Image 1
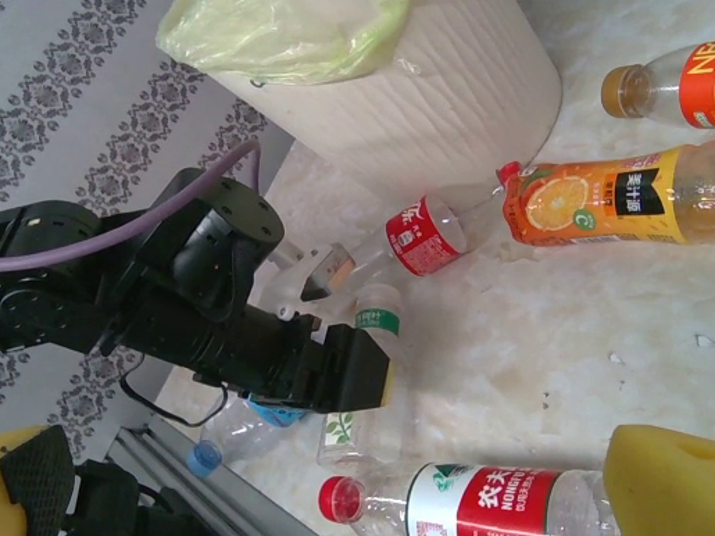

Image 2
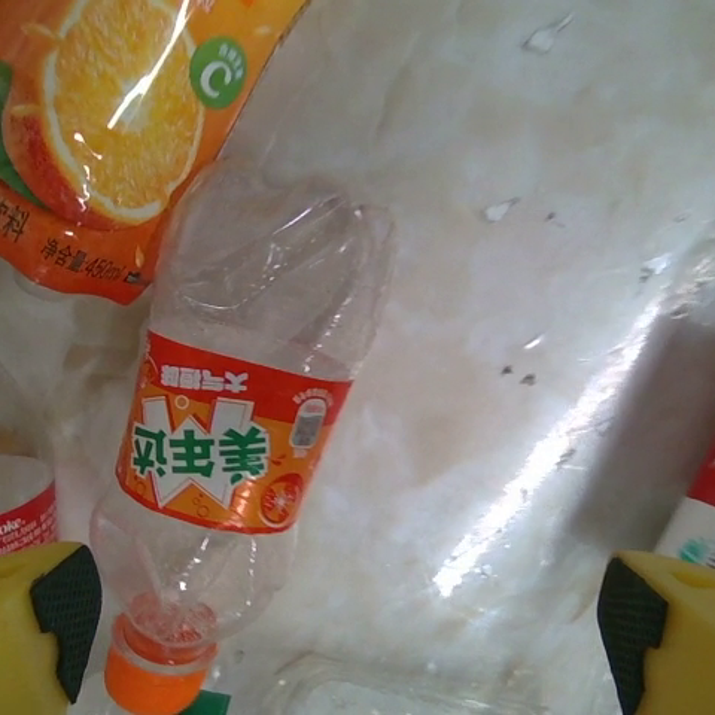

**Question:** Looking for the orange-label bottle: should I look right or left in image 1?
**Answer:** right

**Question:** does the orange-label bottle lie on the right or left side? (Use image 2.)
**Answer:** left

